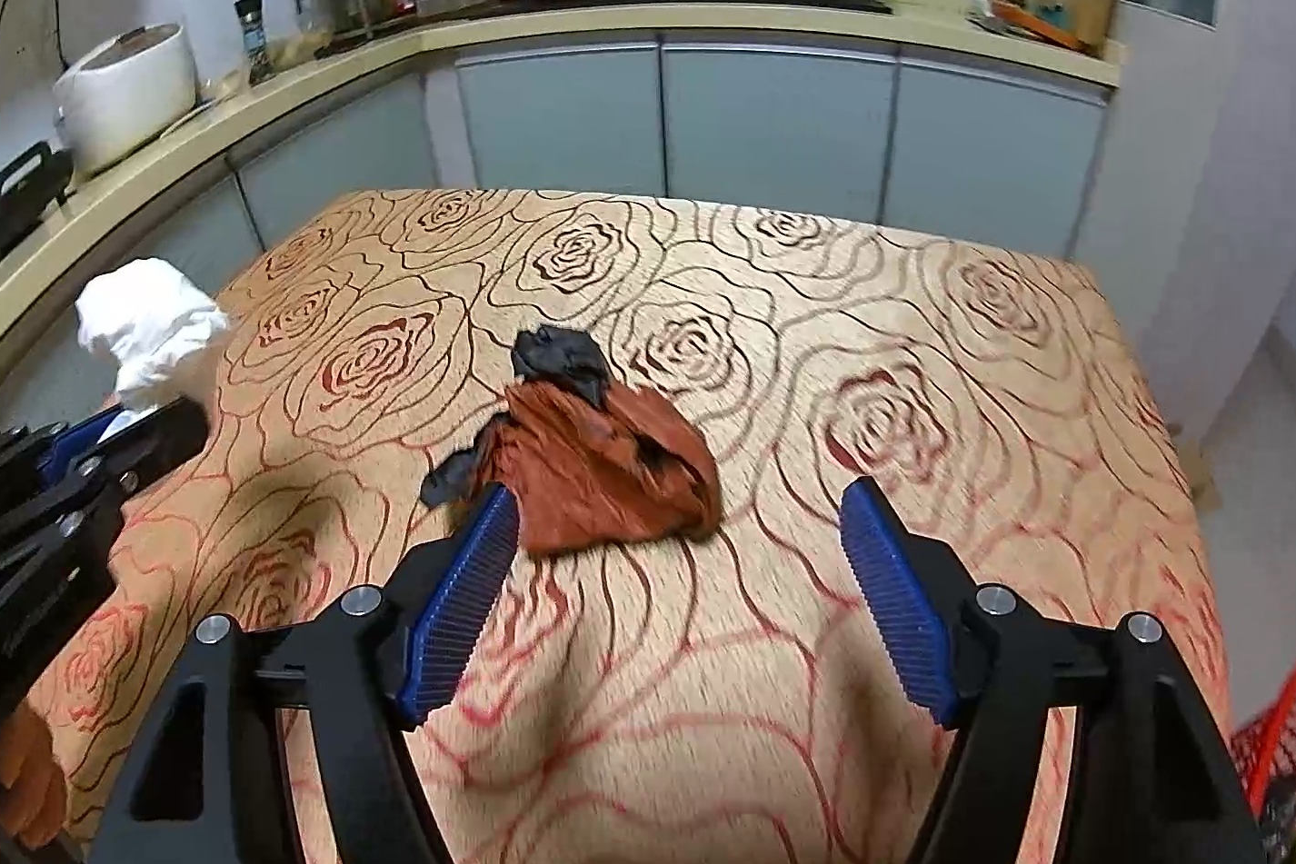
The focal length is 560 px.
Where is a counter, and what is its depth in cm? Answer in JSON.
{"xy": [664, 26], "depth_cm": 74.8}
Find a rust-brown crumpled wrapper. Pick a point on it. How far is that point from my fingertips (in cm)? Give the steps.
Where the fingertips would meet: at (684, 504), depth: about 12.9 cm
Rust-brown crumpled wrapper: at (607, 470), depth: about 17.7 cm
Forward = object depth - fingertip depth = 17.7 - 12.9 = 4.8 cm
Right of the fingertips: about -2.4 cm
Down from the fingertips: about 0.2 cm
Straight-line distance = sqrt(forward^2 + right^2 + down^2) = sqrt(4.8^2 + (-2.4)^2 + 0.2^2) = 5.4 cm
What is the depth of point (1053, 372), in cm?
24.2
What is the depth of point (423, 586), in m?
0.08
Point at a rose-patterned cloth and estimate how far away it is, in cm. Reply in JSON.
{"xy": [867, 315], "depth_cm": 28.4}
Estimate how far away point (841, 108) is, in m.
0.78
